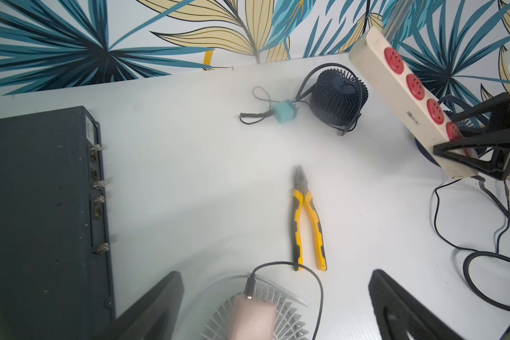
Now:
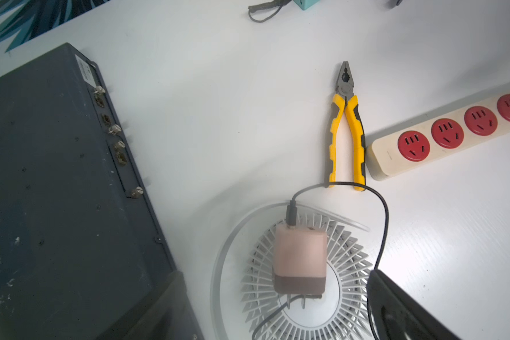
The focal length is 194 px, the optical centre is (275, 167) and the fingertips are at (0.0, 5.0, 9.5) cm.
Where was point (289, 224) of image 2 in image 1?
[246, 295]
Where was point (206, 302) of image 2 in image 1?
out of view
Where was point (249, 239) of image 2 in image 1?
[205, 312]
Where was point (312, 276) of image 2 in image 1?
out of view
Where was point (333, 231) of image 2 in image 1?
[282, 307]
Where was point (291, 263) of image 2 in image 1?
[244, 332]
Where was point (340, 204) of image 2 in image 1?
[290, 281]
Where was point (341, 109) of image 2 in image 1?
[300, 202]
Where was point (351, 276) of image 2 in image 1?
out of view
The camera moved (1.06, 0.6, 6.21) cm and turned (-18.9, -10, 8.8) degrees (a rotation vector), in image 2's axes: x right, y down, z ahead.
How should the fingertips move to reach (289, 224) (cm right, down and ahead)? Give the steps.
Match in image 1: (246, 295)
Lens distortion: small
With the camera's turn undone = (246, 295) rotated by (18.9, 10, -8.8) degrees = (294, 217)
Disparity in y = 217 − 224 = -7 px, too small to triangulate
Depth ≈ 15.8 cm
Right of the camera ≈ 1.1 cm
Down from the camera ≈ 4.3 cm
Offset = (right, down, depth) − fingertips = (1.1, 4.3, 15.8) − (0.0, 5.0, 9.5) = (1.1, -0.7, 6.3) cm
Between the fingers? no
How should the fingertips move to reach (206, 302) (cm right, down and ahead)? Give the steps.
Match in image 1: out of view, so can't triangulate
Depth ≈ 23.2 cm
Right of the camera ≈ -8.2 cm
Down from the camera ≈ 15.1 cm
Offset = (right, down, depth) − fingertips = (-8.2, 15.1, 23.2) − (0.0, 5.0, 9.5) = (-8.2, 10.1, 13.7) cm
Between the fingers? no
